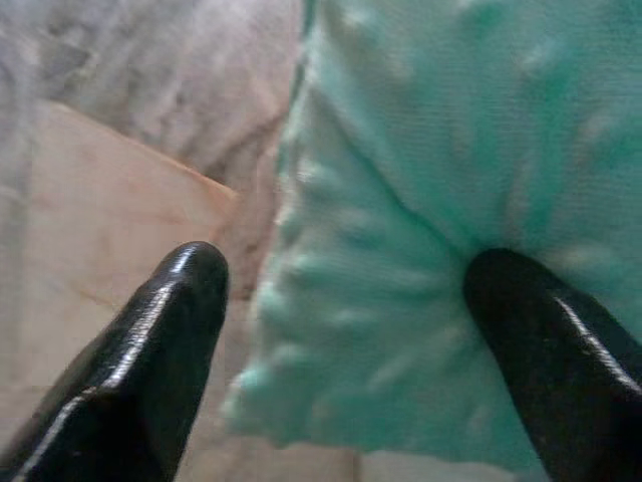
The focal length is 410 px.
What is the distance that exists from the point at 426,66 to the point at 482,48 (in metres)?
0.01

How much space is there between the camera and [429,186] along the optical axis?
0.09 metres

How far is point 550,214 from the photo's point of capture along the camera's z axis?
0.291 ft

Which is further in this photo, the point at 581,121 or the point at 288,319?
the point at 288,319

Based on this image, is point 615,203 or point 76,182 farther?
point 76,182

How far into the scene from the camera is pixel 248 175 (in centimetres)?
57.9

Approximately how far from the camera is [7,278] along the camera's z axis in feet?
1.78

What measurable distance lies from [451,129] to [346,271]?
4.1cm

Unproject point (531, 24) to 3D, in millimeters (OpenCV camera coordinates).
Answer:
(41, -43, 80)

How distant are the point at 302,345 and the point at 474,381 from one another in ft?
0.14

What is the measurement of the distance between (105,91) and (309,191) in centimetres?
66.5

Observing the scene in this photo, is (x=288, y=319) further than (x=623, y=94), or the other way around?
(x=288, y=319)

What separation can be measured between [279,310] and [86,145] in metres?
0.62

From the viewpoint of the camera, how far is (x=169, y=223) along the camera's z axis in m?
0.56

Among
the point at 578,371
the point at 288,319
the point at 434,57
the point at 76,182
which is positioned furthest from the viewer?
the point at 76,182

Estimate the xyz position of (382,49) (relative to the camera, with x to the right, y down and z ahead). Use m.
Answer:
(0.013, -0.042, 0.088)

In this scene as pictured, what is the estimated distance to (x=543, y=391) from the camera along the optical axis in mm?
72

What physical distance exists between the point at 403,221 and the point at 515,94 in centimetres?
3.5

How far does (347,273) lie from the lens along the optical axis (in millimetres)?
100

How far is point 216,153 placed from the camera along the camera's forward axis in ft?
1.94

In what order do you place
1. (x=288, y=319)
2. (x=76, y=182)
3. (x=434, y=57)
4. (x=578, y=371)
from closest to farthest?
(x=578, y=371), (x=434, y=57), (x=288, y=319), (x=76, y=182)

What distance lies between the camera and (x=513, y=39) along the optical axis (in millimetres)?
81

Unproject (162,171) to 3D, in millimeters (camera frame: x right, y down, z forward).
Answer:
(-234, -104, 586)
